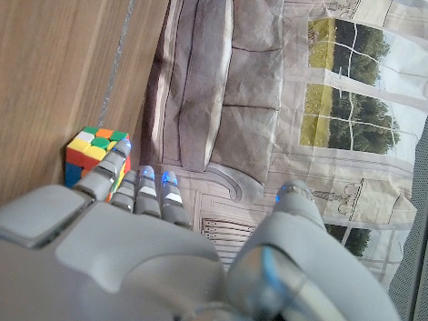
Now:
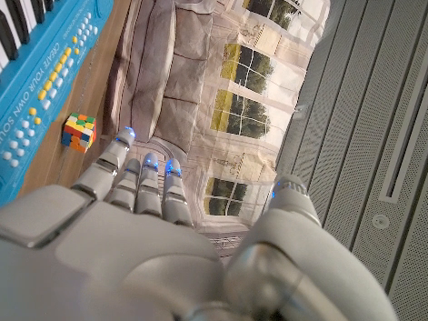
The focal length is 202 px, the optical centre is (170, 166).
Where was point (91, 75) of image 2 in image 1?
[122, 68]
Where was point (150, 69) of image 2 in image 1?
[201, 71]
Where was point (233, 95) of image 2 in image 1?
[334, 91]
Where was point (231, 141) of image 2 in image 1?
[338, 161]
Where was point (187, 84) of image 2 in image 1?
[257, 83]
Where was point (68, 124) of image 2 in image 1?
[74, 146]
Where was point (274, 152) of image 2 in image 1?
[411, 173]
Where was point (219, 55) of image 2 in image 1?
[301, 39]
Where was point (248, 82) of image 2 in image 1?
[352, 70]
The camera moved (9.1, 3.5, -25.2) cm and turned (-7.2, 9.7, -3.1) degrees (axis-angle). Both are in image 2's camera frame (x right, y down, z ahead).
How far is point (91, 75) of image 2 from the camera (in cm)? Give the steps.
Match in image 1: (122, 68)
Lens distortion: small, but non-square pixels can throw off triangulation
Depth by eye ≈ 54.0 cm
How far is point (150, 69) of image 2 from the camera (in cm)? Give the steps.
Match in image 1: (201, 71)
Lens distortion: small, but non-square pixels can throw off triangulation
Depth by eye ≈ 82.3 cm
